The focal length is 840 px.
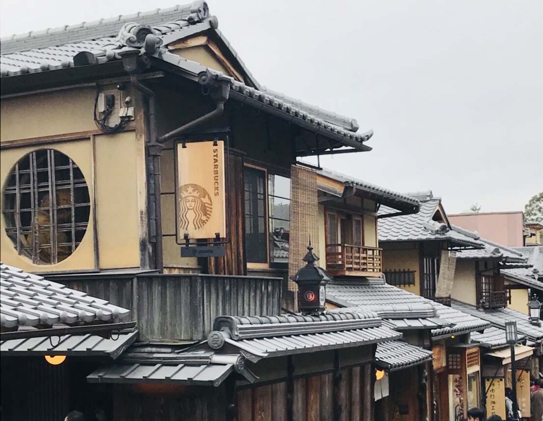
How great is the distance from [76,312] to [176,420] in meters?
3.80

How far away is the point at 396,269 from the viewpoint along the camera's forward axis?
29156mm

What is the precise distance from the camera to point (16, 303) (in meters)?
7.71

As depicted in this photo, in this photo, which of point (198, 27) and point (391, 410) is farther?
point (391, 410)

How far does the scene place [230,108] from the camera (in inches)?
543

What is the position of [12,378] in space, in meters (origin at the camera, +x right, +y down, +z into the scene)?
(-3.69, 2.39, 11.96)

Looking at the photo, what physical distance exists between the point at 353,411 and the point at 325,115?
6.66 m

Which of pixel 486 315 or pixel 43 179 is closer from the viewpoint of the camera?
pixel 43 179

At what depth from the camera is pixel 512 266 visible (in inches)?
1532

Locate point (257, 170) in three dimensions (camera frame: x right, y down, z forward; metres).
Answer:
(-0.24, -0.72, 15.14)

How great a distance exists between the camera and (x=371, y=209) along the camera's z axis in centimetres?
2477

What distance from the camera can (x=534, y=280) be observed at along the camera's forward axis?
42.8m

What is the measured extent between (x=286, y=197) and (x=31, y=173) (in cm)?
706

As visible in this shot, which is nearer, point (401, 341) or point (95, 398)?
point (95, 398)

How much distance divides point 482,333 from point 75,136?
23137 mm

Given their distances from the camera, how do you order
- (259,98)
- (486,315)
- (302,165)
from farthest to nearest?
(486,315), (302,165), (259,98)

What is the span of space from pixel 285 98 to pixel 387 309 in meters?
5.52

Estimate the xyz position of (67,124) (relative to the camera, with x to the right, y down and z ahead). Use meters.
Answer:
(-2.70, -1.15, 11.16)

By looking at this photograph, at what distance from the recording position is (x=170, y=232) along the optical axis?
12.5 meters

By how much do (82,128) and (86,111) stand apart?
24cm

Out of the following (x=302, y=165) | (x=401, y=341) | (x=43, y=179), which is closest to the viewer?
(x=43, y=179)

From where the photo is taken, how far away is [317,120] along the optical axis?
1460 cm

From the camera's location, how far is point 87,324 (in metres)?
9.02
